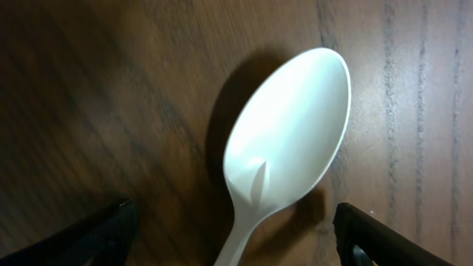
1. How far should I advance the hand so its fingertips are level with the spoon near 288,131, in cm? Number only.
0.7
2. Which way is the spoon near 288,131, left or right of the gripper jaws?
right
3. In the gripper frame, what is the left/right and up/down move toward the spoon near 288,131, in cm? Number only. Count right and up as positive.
2.0, 3.5
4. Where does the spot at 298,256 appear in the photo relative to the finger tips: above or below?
below
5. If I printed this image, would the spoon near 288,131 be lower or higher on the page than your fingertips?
higher
